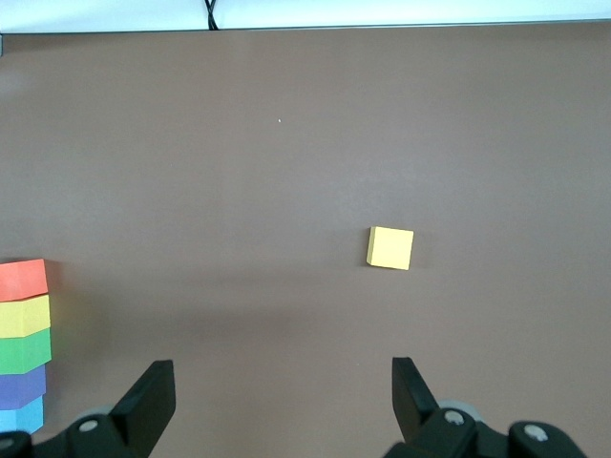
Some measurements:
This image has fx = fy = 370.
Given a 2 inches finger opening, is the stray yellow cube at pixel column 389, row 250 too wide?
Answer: yes
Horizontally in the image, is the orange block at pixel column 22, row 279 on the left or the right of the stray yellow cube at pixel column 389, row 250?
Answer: left
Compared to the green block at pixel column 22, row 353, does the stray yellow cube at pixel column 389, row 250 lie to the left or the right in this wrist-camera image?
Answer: right
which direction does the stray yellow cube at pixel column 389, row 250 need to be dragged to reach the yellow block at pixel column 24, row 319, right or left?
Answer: left
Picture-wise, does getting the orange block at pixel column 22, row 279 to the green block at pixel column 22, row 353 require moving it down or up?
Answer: down
